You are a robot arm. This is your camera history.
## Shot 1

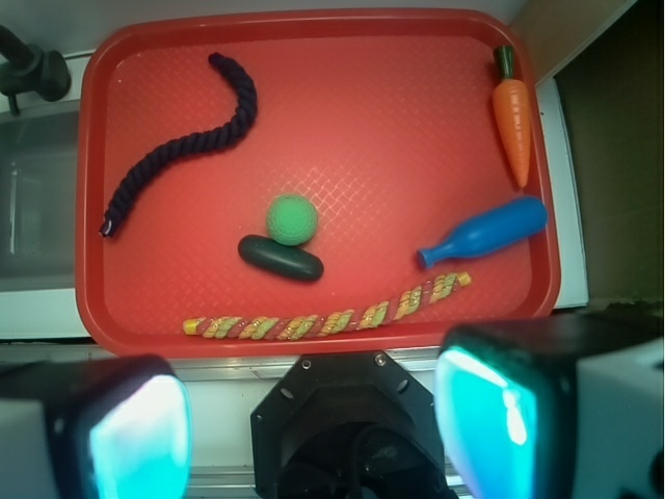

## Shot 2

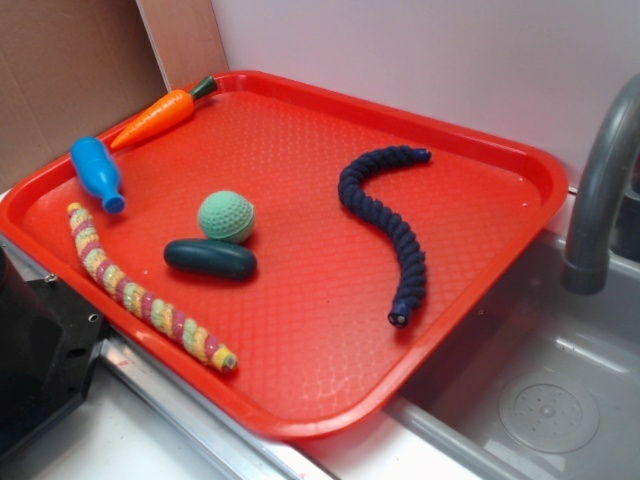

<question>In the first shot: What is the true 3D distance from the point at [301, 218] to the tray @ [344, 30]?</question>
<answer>19.0 cm.</answer>
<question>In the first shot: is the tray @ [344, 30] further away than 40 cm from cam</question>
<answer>No.</answer>
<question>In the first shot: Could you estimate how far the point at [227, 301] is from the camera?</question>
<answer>28.5 cm.</answer>
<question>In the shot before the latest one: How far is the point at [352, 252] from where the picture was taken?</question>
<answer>29.4 cm.</answer>
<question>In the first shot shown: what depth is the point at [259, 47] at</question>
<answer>30.8 cm.</answer>
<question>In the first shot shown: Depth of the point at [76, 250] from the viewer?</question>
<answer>27.3 cm.</answer>
